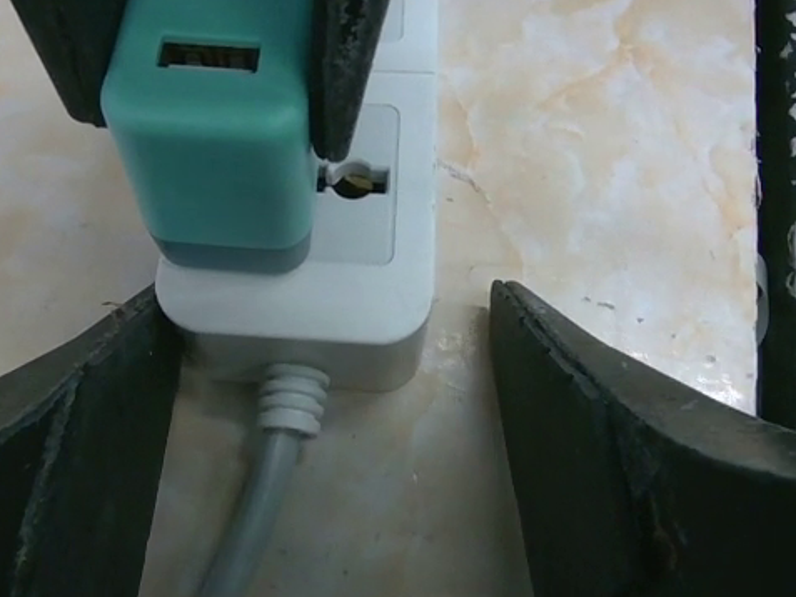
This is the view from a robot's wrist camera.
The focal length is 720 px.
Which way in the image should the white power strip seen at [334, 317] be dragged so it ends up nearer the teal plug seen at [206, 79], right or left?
Left.
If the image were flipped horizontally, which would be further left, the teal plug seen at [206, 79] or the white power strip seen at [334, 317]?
The white power strip.
